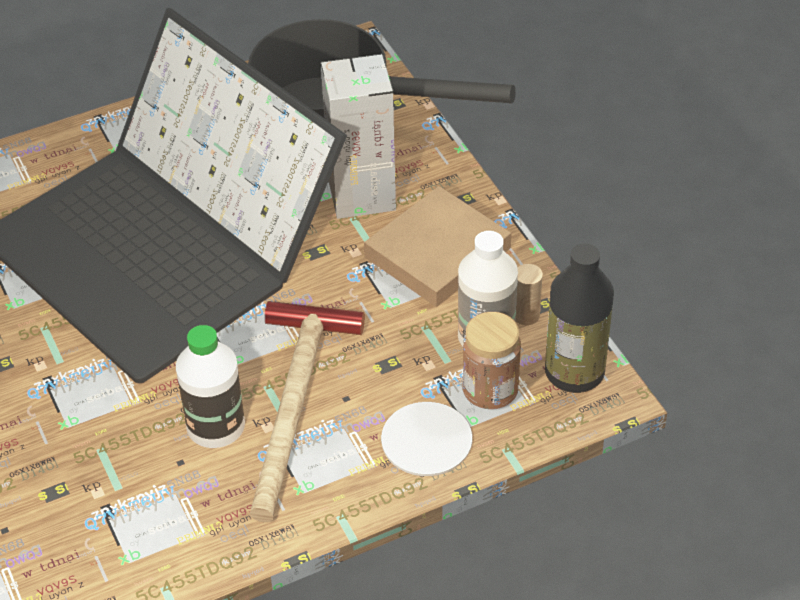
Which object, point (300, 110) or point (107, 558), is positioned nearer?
point (107, 558)

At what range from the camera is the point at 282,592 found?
2.807 meters

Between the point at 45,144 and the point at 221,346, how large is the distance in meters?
0.528

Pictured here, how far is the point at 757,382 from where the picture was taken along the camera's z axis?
10.121 ft

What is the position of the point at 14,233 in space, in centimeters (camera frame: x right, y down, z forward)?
(-45.7, -7.9, 204.8)

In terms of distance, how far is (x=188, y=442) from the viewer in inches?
72.86

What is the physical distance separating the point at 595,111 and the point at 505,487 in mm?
1870

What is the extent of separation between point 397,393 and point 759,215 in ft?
5.426

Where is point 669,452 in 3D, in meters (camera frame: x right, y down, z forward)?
(0.465, 0.263, 2.984)

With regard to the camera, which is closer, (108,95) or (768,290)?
(768,290)

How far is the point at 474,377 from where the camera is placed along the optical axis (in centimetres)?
183.7

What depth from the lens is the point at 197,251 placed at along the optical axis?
202.2cm

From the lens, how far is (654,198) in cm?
340.1

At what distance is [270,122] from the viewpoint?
6.494ft

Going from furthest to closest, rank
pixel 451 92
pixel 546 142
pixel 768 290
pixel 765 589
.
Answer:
pixel 546 142
pixel 768 290
pixel 765 589
pixel 451 92

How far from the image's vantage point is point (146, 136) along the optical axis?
2.108m

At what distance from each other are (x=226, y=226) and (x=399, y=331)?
25.2 centimetres
